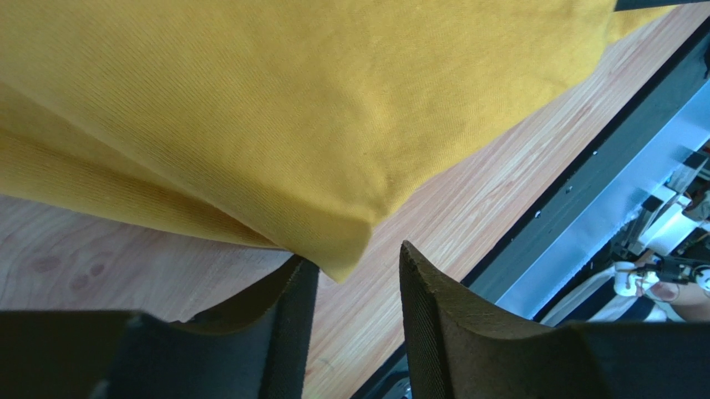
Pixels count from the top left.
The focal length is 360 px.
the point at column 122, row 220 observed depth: 9.0 centimetres.
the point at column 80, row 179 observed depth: 8.0 centimetres.
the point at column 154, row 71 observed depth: 7.5 centimetres.
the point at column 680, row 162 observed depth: 67.7 centimetres.
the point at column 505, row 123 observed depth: 18.1 centimetres.
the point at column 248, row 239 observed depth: 11.9 centimetres.
